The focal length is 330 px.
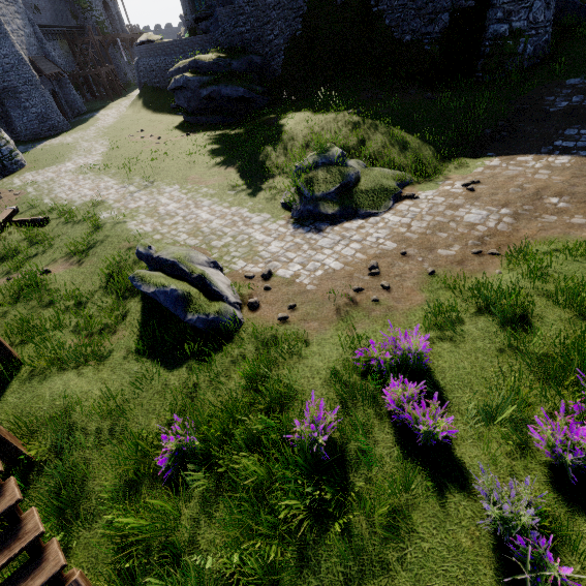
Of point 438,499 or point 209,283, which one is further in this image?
point 209,283

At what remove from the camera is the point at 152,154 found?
1891 cm

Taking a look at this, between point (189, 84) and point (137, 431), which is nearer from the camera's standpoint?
point (137, 431)

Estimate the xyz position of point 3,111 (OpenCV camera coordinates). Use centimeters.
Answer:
(-2359, -1484, 2736)

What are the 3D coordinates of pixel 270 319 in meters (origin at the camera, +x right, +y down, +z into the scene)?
(-0.47, 0.55, 6.83)

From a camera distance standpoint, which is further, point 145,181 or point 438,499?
point 145,181

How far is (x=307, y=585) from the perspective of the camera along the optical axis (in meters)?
3.37

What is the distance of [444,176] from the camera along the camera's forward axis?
1120 centimetres

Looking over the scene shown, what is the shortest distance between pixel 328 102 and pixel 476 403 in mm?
17474

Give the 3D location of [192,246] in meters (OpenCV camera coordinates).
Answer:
(-2.96, -1.37, 9.80)

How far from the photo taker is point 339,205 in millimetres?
9917

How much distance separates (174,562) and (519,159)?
13.1 meters

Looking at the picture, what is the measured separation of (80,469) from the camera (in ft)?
14.5

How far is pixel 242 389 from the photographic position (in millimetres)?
5240

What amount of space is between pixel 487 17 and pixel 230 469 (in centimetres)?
1914

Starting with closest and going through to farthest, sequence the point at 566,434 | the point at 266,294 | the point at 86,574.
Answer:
the point at 566,434 → the point at 86,574 → the point at 266,294

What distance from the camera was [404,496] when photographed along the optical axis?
374 centimetres

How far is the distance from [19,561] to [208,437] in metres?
2.27

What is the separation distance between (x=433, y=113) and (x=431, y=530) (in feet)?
48.7

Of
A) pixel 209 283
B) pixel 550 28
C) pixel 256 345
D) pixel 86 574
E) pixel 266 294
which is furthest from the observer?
pixel 550 28

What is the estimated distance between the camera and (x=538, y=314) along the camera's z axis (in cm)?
529

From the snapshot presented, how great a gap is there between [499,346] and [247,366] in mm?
4140

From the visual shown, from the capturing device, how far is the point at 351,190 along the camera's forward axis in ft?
33.6
